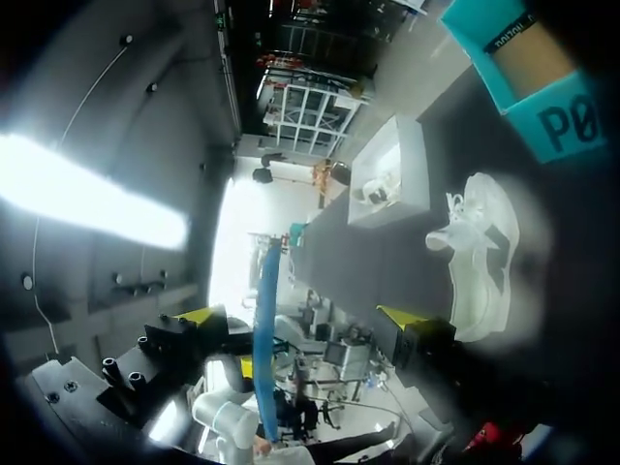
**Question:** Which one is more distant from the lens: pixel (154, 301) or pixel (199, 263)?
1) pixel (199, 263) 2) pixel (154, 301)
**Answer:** 1) pixel (199, 263)

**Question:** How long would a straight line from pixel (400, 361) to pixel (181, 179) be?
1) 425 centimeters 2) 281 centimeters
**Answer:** 1) 425 centimeters

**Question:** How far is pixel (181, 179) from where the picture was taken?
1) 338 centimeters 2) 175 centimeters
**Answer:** 1) 338 centimeters

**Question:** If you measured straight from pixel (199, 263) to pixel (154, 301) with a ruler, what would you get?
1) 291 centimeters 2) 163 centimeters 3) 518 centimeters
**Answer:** 2) 163 centimeters

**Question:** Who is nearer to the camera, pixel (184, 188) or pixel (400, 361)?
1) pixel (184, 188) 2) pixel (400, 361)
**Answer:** 2) pixel (400, 361)

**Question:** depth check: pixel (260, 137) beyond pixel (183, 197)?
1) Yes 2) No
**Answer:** 1) Yes

